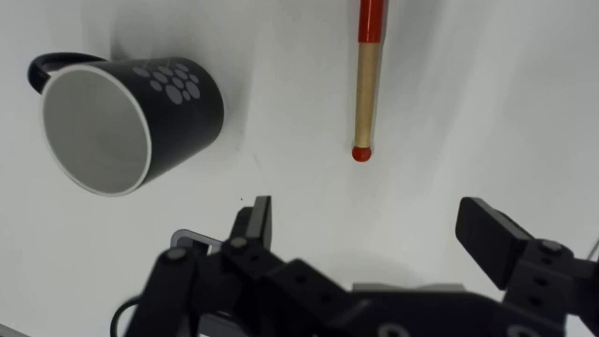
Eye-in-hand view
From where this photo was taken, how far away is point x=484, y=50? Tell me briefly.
8.9 in, roughly.

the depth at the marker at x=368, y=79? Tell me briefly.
Maybe 9.4 in.

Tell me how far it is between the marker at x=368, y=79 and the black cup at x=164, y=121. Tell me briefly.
Roughly 5.4 in.

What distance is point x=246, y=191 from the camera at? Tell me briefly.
Maybe 12.1 in.

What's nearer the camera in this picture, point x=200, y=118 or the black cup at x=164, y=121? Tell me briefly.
The black cup at x=164, y=121 sits closer.

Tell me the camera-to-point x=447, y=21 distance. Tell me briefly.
It's roughly 8.9 in from the lens.

